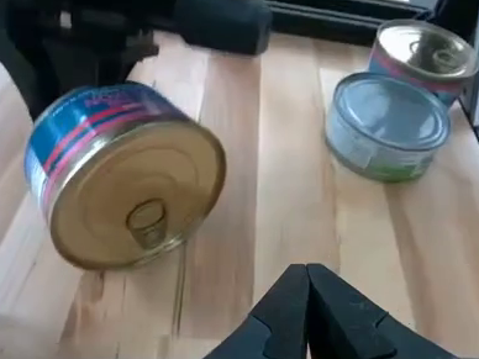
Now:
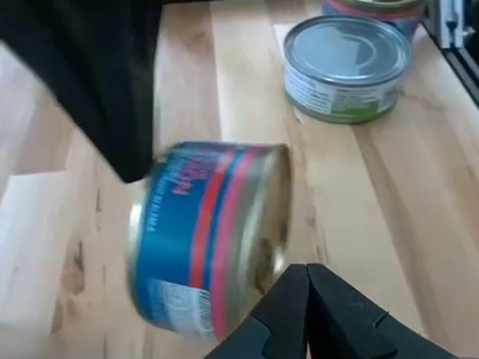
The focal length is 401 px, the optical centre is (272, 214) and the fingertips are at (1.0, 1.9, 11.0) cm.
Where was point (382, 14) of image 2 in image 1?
[427, 83]
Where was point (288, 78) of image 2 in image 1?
[331, 125]
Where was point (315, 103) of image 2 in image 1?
[354, 154]
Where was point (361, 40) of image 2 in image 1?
[405, 103]
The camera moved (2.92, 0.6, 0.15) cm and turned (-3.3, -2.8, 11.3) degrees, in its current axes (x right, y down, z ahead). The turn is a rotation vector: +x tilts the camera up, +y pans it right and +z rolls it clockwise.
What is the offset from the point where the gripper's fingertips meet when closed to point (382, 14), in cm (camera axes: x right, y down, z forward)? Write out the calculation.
Same point in image 1: (427, 83)
Lens distortion: small
With the camera's turn undone = (427, 83) rotated by (3.3, 2.8, -11.3) degrees = (421, 23)
Parallax in x = 421 − 382 = 39 px
Pixels from centre = 421 − 272 = 149 px
Depth = (focal length × move right − pixels from centre × move ahead) ÷ parallax = (401 × 2.92 − 149 × 0.15) ÷ 39 = (1170.92 − 22.35) ÷ 39 = 1148.57 ÷ 39 = 29.5 cm
Right of the camera ≈ 8.1 cm
Down from the camera ≈ -14.9 cm
From the fingertips = (right, down, depth) − fingertips = (8.1, -14.9, 29.5) − (1.0, 1.9, 11.0) = (7.1, -16.8, 18.5) cm
Between the fingers? no
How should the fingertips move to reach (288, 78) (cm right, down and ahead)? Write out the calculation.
Same point in image 1: (331, 125)
Lens distortion: small
With the camera's turn undone = (331, 125) rotated by (3.3, 2.8, -11.3) degrees = (331, 88)
Parallax in x = 331 − 288 = 43 px
Pixels from centre = 331 − 272 = 59 px
Depth = (focal length × move right − pixels from centre × move ahead) ÷ parallax = (401 × 2.92 − 59 × 0.15) ÷ 43 = (1170.92 − 8.85) ÷ 43 = 1162.07 ÷ 43 = 27.0 cm
Right of the camera = (x − centre x) × depth ÷ focal length = (288 − 272) × 27.0 ÷ 401 = 1.1 cm
Down from the camera = (y − centre y) × depth ÷ focal length = (78 − 214) × 27.0 ÷ 401 = -9.2 cm
From the fingertips = (right, down, depth) − fingertips = (1.1, -9.2, 27.0) − (1.0, 1.9, 11.0) = (0.1, -11.1, 16.0) cm
Between the fingers? no
